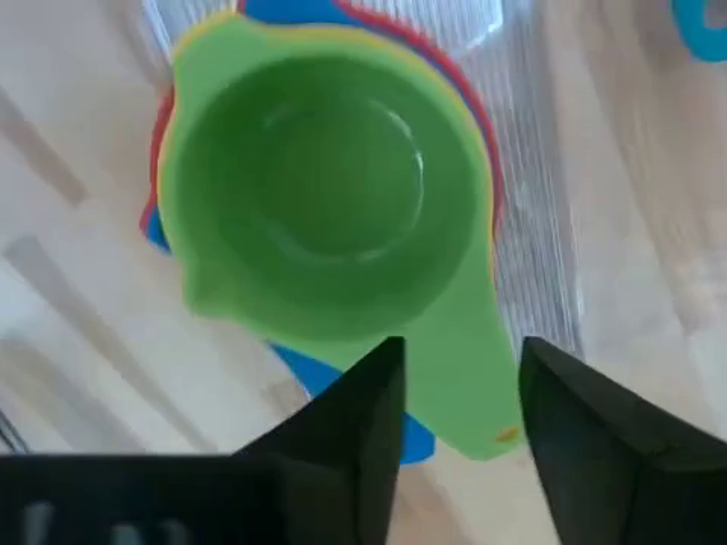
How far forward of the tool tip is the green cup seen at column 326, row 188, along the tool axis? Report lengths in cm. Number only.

6.5

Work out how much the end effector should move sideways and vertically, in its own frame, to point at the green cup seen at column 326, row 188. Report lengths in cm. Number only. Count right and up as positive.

-4.1, 2.5

